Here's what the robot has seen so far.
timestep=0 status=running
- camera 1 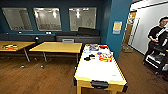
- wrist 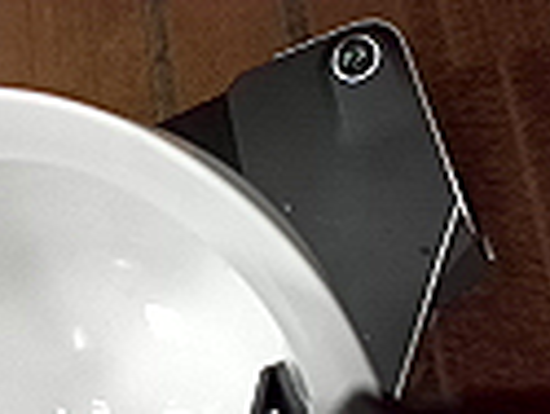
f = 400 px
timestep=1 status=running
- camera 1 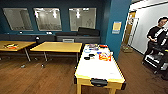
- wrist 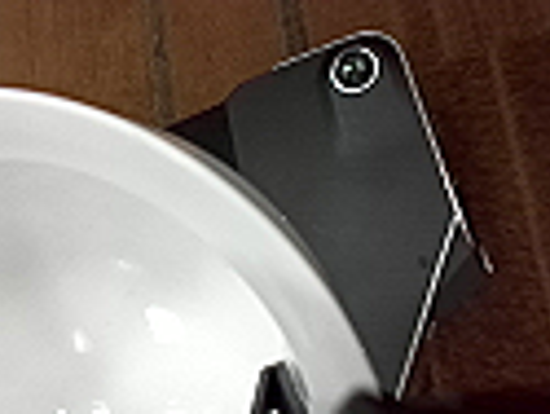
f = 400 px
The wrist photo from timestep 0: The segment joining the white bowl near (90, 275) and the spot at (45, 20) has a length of 118.8 cm.
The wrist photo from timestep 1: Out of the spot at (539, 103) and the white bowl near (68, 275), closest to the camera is the white bowl near (68, 275).
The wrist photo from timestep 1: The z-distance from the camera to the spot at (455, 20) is 68.9 cm.
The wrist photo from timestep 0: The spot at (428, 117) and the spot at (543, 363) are 46.0 cm apart.
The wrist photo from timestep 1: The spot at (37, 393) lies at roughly 15.2 cm from the camera.
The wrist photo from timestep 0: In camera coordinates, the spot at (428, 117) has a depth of 42.3 cm.
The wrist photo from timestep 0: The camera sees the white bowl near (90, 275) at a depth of 15.2 cm.
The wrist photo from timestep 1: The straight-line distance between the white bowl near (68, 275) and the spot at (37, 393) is 4.8 cm.
